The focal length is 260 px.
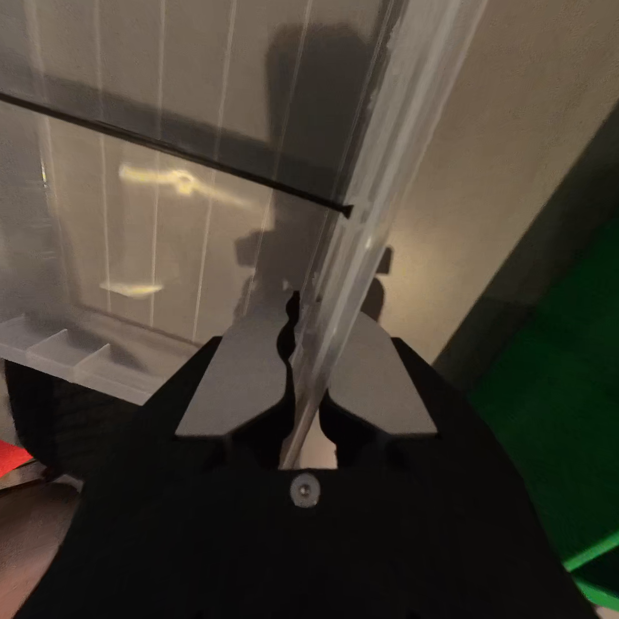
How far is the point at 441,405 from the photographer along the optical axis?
2.80 inches

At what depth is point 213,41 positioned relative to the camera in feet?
0.421

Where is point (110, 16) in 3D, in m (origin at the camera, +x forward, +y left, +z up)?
(0.130, 0.100, 0.147)

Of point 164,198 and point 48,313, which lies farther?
point 48,313

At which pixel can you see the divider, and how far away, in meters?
(167, 147), 0.150 meters

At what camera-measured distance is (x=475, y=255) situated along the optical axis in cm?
14.8

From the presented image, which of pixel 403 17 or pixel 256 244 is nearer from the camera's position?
pixel 403 17

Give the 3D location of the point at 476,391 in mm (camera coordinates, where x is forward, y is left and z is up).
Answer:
(173, -111, -55)

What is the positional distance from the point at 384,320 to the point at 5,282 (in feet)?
0.964

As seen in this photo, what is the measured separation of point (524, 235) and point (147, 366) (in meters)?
0.280

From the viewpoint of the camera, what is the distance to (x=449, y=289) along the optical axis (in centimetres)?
15.8

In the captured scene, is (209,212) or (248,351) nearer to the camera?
(248,351)

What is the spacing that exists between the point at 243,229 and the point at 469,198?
0.129 meters

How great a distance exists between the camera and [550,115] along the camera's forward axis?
120mm

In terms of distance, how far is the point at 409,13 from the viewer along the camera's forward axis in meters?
0.109

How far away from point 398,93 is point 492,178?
10.0 cm

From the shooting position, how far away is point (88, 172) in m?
0.162

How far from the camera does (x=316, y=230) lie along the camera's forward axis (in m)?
0.156
